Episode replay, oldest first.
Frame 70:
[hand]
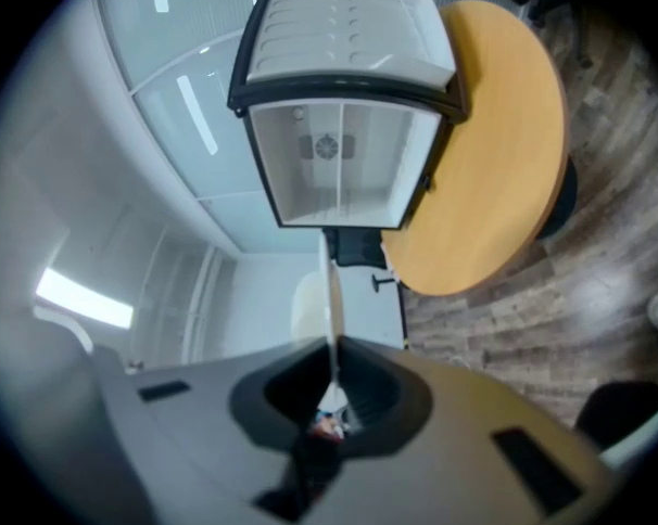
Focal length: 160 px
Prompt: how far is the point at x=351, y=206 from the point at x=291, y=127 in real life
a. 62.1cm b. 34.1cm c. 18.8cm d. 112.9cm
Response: b. 34.1cm

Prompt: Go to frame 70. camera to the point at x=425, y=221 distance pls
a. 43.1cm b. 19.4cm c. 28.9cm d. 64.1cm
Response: a. 43.1cm

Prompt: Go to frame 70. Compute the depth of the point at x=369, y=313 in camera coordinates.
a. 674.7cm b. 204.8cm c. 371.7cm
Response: b. 204.8cm

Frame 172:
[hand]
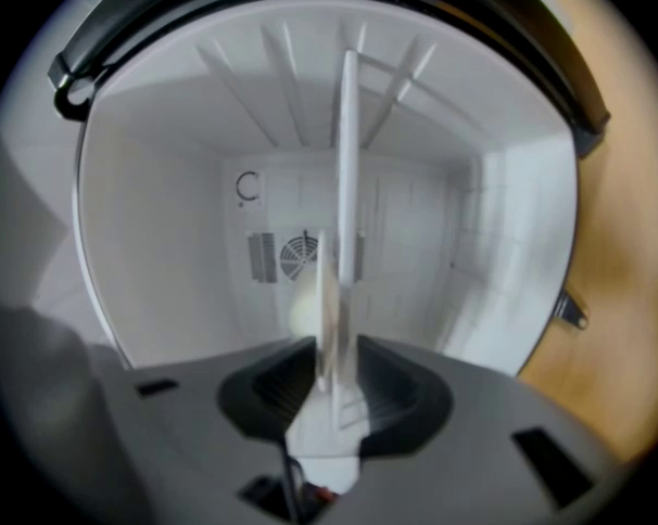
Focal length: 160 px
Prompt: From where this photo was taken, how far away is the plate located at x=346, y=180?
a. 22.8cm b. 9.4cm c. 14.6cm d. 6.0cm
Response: b. 9.4cm

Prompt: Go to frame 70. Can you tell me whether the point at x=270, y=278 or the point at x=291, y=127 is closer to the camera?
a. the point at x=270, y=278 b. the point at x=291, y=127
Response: b. the point at x=291, y=127

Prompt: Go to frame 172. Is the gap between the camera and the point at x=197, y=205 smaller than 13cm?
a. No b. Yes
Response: a. No

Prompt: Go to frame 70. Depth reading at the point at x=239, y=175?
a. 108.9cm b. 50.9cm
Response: a. 108.9cm

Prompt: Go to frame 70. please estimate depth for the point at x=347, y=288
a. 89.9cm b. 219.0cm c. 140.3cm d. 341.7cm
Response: b. 219.0cm

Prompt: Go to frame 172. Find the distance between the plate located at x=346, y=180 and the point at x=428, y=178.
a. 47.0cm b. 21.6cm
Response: b. 21.6cm

